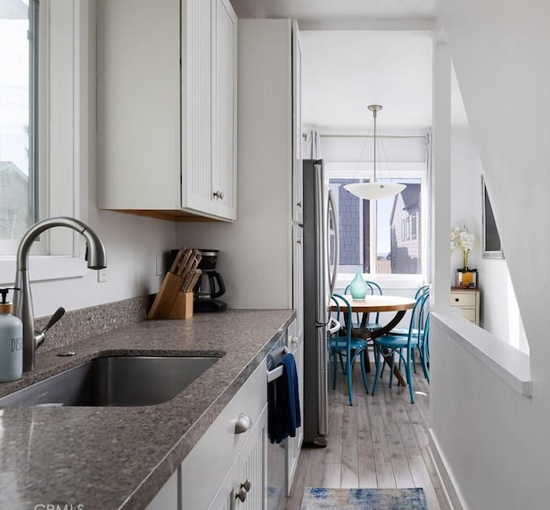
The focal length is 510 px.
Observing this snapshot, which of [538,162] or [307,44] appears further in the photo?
[307,44]

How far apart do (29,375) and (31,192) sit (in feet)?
2.32

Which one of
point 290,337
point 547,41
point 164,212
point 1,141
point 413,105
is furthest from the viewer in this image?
point 413,105

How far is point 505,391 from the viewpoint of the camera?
1.56 metres

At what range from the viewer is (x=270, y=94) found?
2779 millimetres

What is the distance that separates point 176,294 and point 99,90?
0.92 metres

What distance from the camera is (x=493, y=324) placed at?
506 cm

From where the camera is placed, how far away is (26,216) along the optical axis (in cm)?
163

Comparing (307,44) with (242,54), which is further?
(307,44)

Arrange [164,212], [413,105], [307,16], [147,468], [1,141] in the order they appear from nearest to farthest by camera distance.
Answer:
1. [147,468]
2. [1,141]
3. [164,212]
4. [307,16]
5. [413,105]

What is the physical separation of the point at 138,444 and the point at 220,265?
205 centimetres

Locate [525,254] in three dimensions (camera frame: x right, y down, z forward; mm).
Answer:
(673, -2, 1364)

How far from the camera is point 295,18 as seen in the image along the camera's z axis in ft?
10.0

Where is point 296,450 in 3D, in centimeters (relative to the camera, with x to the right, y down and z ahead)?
(12, 108, 282)

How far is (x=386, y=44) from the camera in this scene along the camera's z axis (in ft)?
11.3

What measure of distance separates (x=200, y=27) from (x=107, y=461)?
179cm

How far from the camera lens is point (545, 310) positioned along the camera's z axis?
121 centimetres

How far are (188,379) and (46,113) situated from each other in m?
1.02

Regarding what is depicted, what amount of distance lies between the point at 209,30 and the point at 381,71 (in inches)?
85.7

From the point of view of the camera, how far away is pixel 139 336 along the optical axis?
1.79 metres

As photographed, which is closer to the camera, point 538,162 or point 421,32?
point 538,162

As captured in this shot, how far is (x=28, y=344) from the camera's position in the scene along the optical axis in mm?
1240

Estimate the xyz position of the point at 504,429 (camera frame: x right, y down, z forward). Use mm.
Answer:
(711, 543, 1578)
